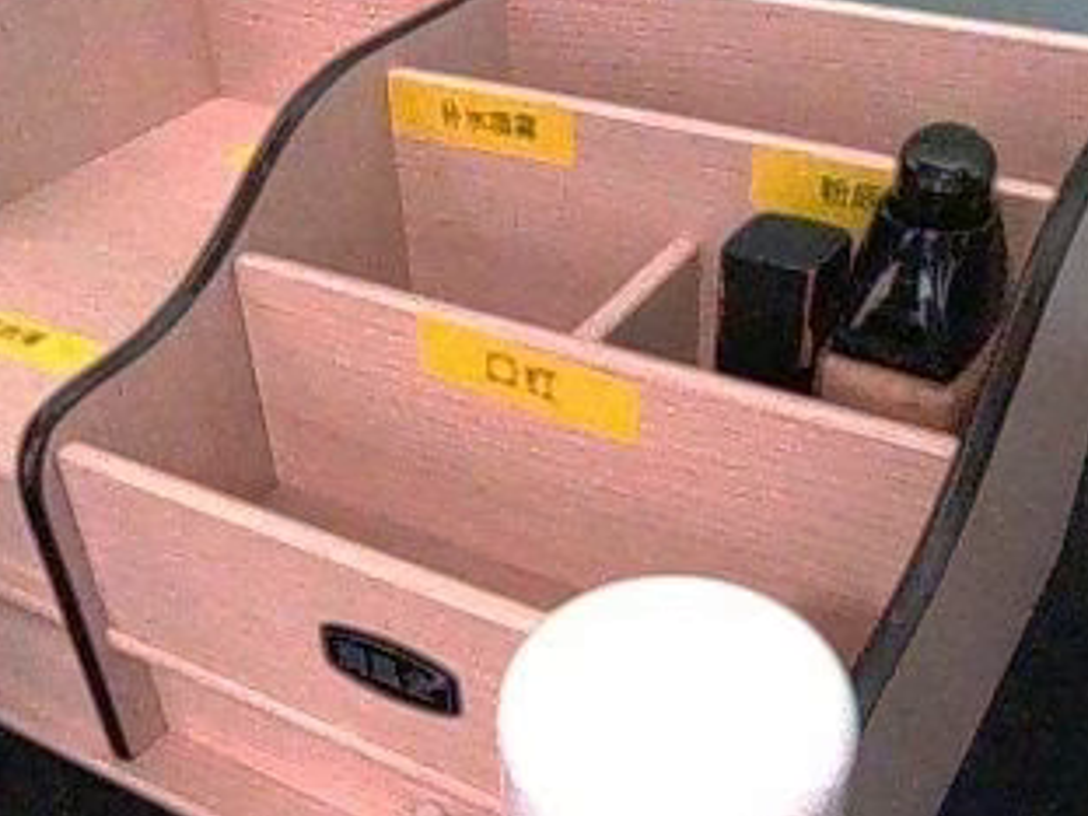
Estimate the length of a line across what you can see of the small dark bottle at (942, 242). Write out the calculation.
Actual size: about 4.2 cm
Opposite edges: (901, 370), (979, 134)
Apparent size = sqrt((979 - 901)^2 + (370 - 134)^2) = 249 px
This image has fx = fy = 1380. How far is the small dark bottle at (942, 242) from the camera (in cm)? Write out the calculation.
Distance from the camera = focal length * actual size / apparent size = 1380 * 4.2 / 249 = 23.3 cm
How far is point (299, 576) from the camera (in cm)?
24.6
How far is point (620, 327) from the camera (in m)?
0.280
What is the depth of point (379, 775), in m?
0.280
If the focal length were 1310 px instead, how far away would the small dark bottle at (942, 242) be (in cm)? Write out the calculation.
Distance from the camera = focal length * actual size / apparent size = 1310 * 4.2 / 249 = 22.1 cm
